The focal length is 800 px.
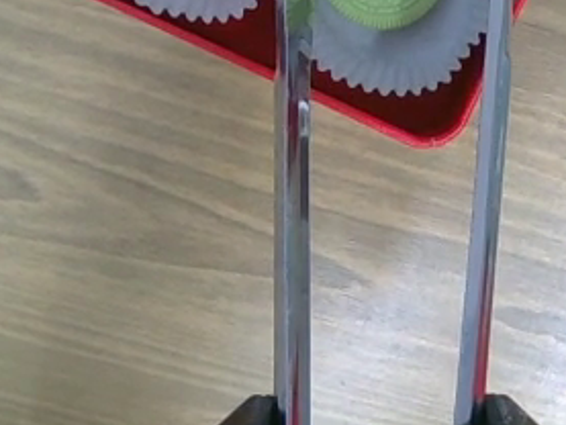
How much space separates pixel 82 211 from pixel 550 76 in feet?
0.574

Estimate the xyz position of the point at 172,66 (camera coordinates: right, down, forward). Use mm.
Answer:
(-37, -50, 292)

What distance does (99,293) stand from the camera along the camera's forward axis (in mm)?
311

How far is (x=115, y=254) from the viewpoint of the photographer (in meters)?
0.307

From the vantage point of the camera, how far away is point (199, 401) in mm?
316

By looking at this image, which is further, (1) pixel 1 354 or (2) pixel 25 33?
(1) pixel 1 354

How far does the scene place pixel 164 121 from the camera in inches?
11.65

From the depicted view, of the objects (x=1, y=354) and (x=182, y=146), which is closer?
(x=182, y=146)

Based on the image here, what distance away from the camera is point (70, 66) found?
0.296m

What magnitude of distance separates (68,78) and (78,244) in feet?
0.193

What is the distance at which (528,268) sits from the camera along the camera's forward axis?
0.959 feet

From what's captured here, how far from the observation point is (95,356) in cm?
31.6

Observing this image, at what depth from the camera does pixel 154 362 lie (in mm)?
314

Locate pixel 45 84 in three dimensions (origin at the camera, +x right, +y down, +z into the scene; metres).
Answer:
(-0.081, -0.043, 0.298)

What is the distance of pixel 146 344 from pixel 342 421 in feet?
0.270

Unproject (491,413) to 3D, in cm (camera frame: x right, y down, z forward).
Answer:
(3.5, 3.3, 12.7)

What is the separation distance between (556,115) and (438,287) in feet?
0.248

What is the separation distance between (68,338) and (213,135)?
0.319ft

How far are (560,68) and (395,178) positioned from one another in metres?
0.069

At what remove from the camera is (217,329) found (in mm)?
309
